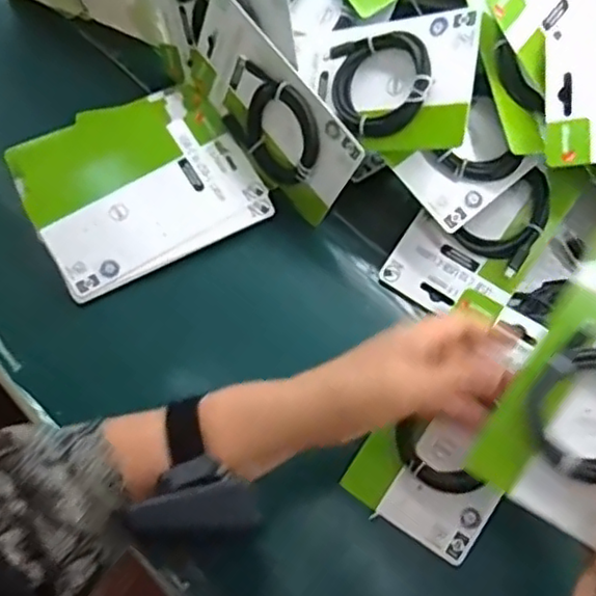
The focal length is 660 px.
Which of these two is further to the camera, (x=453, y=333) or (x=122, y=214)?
(x=122, y=214)

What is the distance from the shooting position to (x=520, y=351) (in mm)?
438

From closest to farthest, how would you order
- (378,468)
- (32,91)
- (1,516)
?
(1,516)
(378,468)
(32,91)

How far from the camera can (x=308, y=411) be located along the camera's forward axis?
395 mm

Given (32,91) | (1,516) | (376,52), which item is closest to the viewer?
(1,516)

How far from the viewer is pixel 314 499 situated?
18.58 inches

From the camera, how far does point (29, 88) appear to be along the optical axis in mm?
737

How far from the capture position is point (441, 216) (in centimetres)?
51.0

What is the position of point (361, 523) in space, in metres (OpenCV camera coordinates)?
(0.047, 0.165, 0.467)

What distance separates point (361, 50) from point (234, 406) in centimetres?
30.2

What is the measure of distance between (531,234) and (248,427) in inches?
10.92

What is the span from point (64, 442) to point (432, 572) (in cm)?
26.3

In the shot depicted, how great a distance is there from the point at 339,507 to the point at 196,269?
0.807 ft

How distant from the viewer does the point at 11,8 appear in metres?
0.759

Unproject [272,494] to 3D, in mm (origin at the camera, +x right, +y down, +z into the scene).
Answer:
(-18, 143, 468)

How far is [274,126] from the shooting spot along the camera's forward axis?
1.822 feet

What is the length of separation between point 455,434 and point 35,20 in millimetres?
628

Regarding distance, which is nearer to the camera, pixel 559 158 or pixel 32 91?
pixel 559 158

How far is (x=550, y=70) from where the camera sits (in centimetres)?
46.7

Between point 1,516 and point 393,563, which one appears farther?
point 393,563

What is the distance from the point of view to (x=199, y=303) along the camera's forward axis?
0.610m

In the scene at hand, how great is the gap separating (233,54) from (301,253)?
17.6cm

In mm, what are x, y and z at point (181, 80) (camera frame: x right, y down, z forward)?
(-112, -209, 662)
